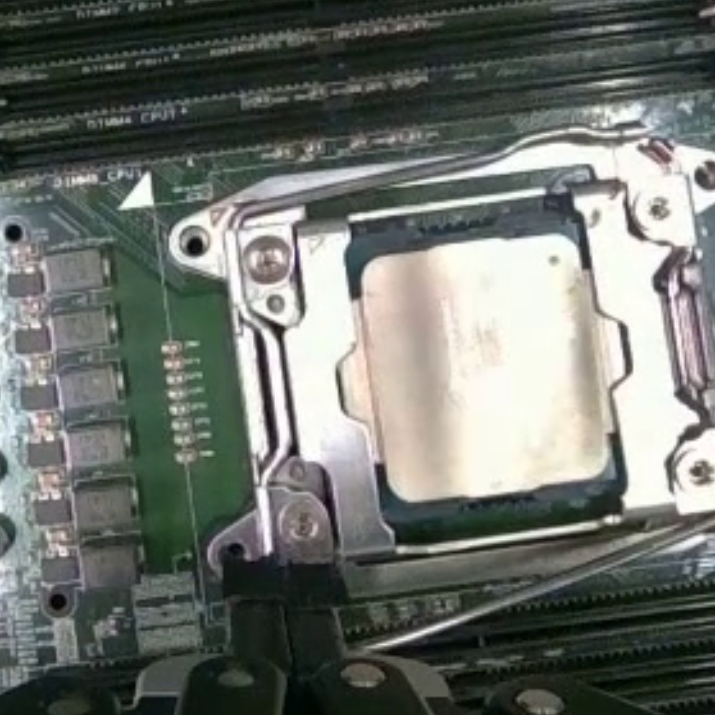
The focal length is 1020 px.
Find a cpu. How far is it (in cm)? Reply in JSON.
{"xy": [485, 365], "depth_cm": 17.7}
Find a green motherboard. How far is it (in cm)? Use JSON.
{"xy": [70, 103], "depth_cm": 18.7}
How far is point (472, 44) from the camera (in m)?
0.188
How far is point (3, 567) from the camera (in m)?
0.184
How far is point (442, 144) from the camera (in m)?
0.187
